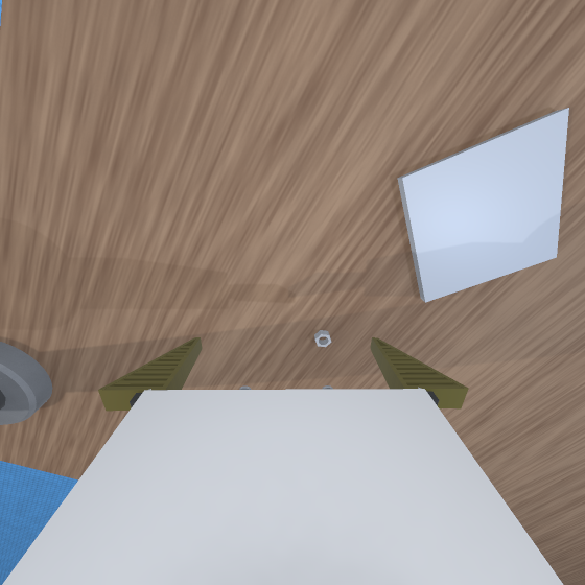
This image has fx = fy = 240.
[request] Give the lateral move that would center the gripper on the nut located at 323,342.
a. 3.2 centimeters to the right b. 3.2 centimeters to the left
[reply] a. 3.2 centimeters to the right
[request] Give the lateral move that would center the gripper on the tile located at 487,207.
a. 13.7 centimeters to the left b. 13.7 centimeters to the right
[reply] b. 13.7 centimeters to the right
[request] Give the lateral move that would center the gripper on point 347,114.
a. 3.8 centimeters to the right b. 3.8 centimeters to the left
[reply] a. 3.8 centimeters to the right
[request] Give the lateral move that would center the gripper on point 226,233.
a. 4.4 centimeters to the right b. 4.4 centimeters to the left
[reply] b. 4.4 centimeters to the left
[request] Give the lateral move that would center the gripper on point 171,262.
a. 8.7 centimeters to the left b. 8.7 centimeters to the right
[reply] a. 8.7 centimeters to the left
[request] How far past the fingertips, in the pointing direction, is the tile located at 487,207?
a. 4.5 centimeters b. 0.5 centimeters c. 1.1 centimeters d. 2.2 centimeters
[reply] a. 4.5 centimeters
